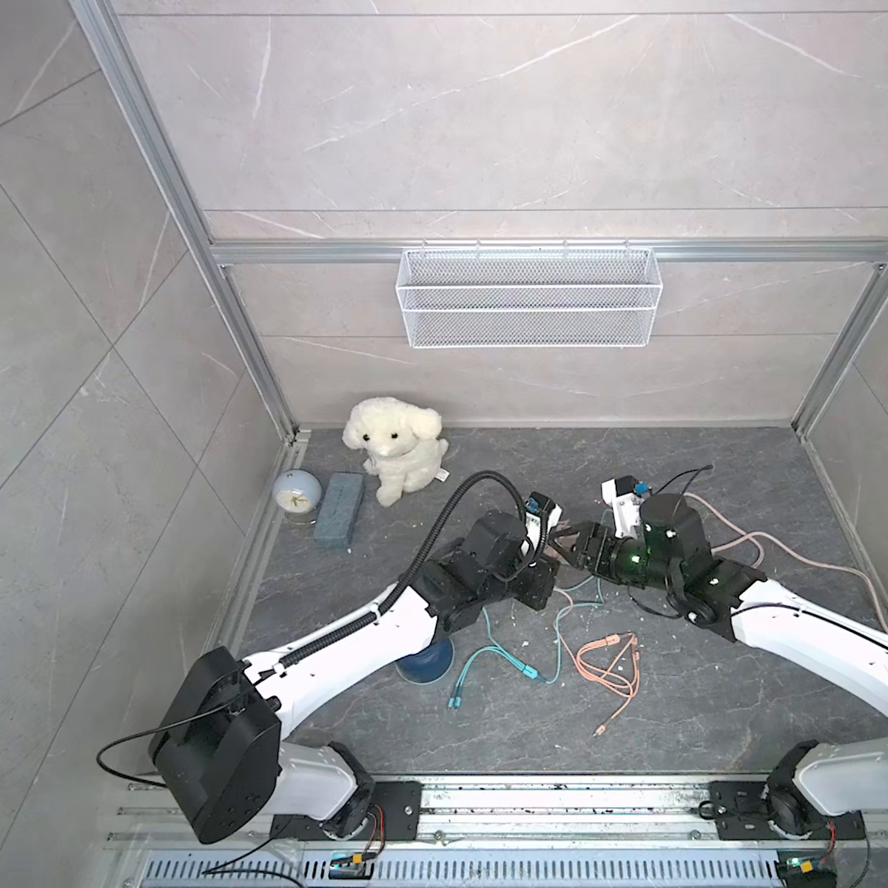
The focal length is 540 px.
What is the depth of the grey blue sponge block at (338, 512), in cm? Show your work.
Opposite edges: (326, 549), (350, 474)
Real size ≈ 16.1 cm
Size in the image = sqrt((350 - 326)^2 + (549 - 474)^2) = 79 px
Distance = focal length * real size / size in the image = 540 * 16.1 / 79 = 110.1 cm
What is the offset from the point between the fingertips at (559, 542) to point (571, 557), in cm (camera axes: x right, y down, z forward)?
1.1, 1.0, -7.7
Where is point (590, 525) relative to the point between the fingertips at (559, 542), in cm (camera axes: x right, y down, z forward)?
3.5, -3.4, -8.2
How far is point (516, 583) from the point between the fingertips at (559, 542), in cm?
13.4
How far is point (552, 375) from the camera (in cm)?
115.9
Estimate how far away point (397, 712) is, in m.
0.841
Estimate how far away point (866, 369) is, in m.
1.070
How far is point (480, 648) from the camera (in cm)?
89.7
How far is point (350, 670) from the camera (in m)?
0.459
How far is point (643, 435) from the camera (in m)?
1.222
